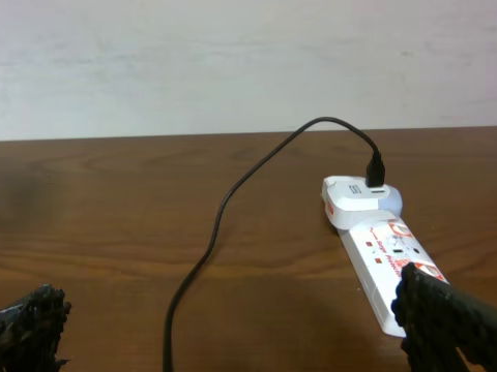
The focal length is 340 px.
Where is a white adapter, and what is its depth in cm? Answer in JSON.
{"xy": [363, 208], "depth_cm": 32.4}
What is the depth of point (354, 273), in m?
0.32
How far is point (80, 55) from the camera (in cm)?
55.7
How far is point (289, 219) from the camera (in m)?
0.40
